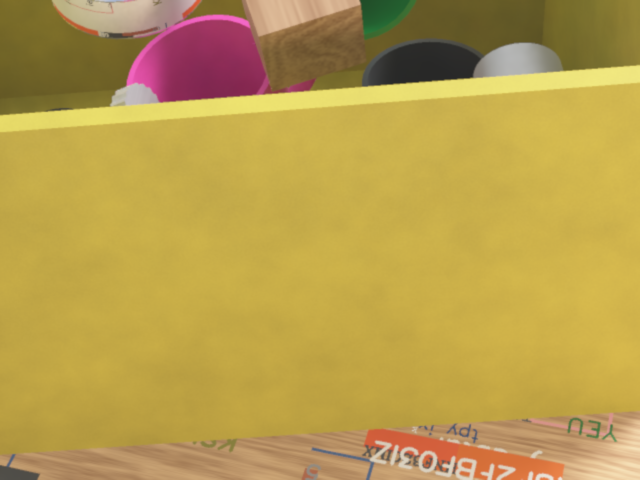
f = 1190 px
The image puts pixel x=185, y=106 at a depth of 46 cm.
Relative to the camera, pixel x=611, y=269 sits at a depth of 53 cm.
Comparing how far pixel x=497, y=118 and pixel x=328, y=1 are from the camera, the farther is pixel x=328, y=1.
